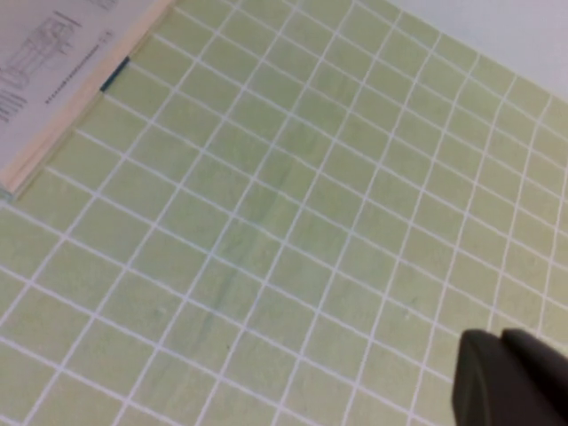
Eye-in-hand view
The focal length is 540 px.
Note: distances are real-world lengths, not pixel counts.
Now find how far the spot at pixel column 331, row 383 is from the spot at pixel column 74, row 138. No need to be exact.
approx 268 millimetres

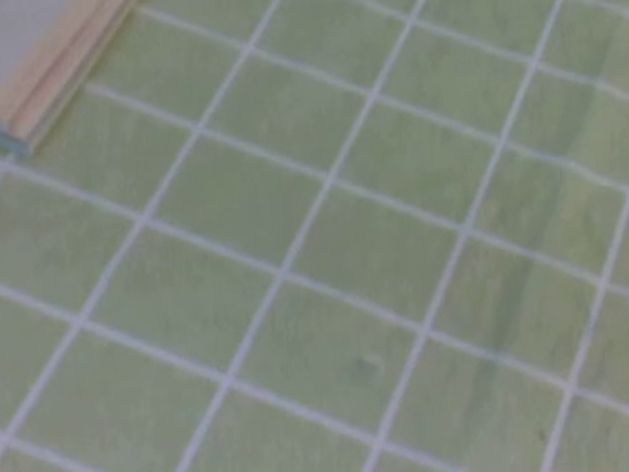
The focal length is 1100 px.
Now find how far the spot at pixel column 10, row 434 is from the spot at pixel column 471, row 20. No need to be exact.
approx 220 millimetres

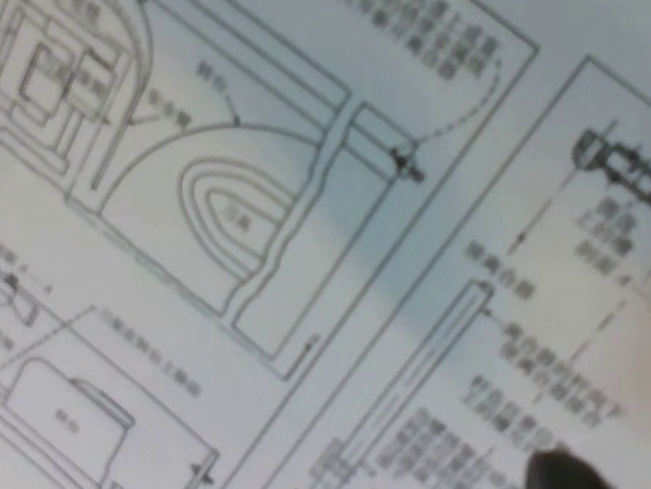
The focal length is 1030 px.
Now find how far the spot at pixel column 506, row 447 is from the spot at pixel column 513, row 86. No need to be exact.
approx 52 millimetres

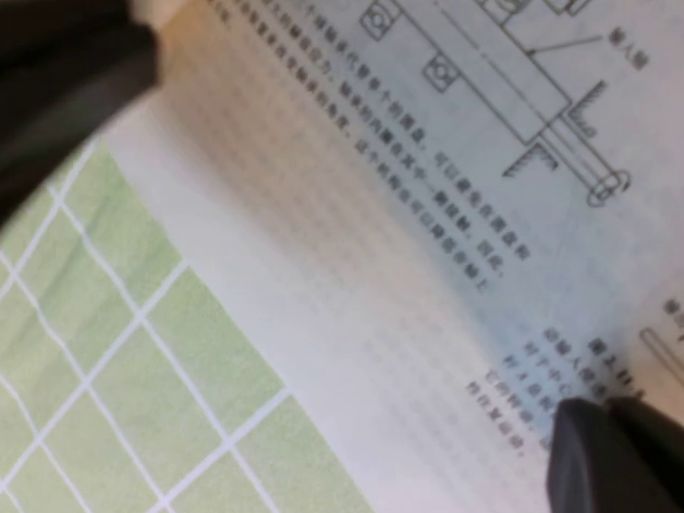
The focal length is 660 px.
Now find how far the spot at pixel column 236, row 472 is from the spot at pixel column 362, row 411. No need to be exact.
approx 65 millimetres

